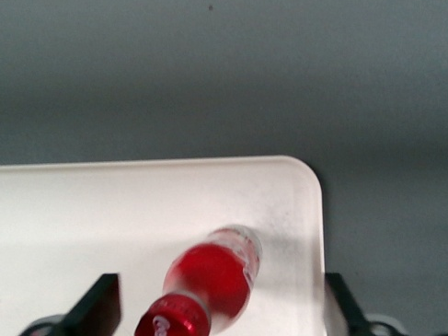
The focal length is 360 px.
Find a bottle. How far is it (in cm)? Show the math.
Position in the image: (210, 279)
Endpoints: (169, 269), (226, 327)
Span in the image = √((226 - 169)² + (327 - 269)²) = 81 px
Real span ≈ 4.6 cm
Distance = focal length · real span / span in the image = 360 · 4.6 / 81 = 20.4 cm
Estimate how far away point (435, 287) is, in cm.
30.0
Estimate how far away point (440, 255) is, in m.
0.302
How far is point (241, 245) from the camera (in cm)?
25.7
